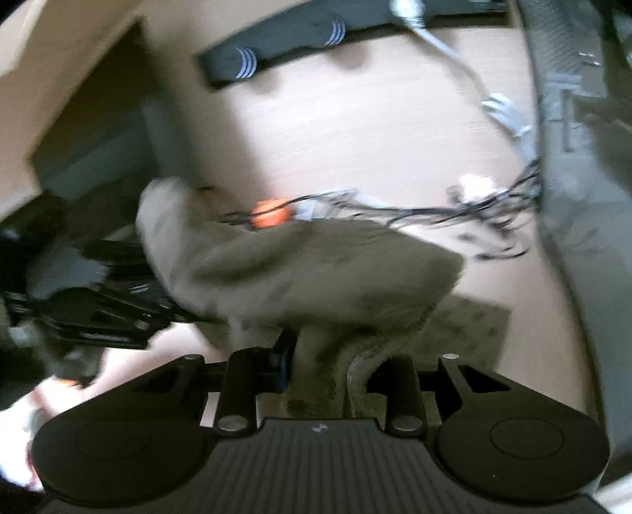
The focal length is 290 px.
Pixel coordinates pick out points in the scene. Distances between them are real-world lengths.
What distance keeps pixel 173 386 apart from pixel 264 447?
0.109 ft

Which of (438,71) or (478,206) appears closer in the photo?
(438,71)

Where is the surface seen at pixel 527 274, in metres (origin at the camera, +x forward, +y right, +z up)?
(0.316, 0.261, -0.005)

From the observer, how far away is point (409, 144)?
1.328ft

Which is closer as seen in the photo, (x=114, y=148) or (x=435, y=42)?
(x=435, y=42)

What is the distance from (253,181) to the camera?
53.1cm

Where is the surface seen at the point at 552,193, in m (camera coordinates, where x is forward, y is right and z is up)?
(0.275, 0.281, 0.095)

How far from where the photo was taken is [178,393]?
0.064 metres

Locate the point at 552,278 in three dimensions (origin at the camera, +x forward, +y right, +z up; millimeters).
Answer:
(296, 292, -9)

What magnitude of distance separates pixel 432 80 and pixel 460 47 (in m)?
0.068

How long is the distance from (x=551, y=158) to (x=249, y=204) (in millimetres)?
525

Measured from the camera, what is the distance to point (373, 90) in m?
0.367

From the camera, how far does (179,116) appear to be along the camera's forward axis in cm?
46.9

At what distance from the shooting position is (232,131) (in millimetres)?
469

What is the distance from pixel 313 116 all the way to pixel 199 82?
225 millimetres

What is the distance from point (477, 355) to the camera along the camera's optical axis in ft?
0.867

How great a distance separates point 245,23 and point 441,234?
45.2cm

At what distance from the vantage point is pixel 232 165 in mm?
520

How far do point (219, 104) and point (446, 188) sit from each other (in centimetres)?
41.1

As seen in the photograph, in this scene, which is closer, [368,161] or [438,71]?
[438,71]

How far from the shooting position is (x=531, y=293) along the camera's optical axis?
0.293 m
